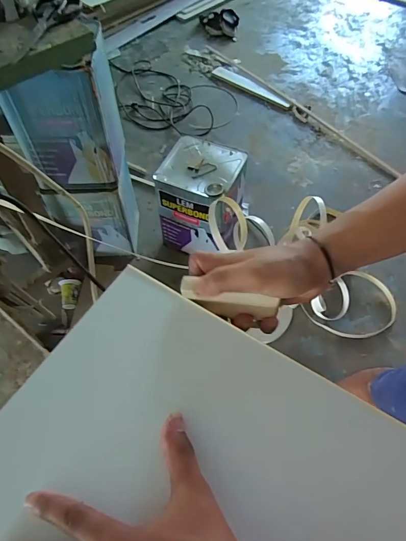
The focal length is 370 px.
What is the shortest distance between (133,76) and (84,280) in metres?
1.251

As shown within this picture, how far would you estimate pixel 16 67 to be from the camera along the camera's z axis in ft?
1.744

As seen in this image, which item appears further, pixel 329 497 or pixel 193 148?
pixel 193 148

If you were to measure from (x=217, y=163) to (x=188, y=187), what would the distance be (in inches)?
5.42

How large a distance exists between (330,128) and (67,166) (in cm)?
131.2

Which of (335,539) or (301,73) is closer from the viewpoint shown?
(335,539)

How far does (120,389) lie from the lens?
31.9cm

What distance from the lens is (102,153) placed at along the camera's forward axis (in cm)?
100.4

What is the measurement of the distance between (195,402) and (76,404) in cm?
9.9

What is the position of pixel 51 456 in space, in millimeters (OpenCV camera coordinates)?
(-117, 143, 287)

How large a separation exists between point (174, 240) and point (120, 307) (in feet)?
3.434

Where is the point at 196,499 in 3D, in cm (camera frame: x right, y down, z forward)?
(-0.4, 15.1, 24.6)

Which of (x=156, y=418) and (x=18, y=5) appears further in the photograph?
(x=18, y=5)

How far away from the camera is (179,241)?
1361 millimetres

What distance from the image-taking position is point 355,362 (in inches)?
47.21

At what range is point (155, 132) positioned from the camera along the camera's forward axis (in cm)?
177.4

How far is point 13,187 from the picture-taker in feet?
3.678

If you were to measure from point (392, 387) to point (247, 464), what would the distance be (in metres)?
0.459

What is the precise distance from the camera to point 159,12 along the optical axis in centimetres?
231.0

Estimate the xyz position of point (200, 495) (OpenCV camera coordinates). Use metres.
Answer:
(-0.002, 0.150, 0.248)

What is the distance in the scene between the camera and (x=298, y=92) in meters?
1.957

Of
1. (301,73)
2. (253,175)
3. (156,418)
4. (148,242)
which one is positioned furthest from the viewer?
(301,73)

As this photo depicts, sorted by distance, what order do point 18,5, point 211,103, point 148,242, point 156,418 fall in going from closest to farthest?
point 156,418
point 18,5
point 148,242
point 211,103
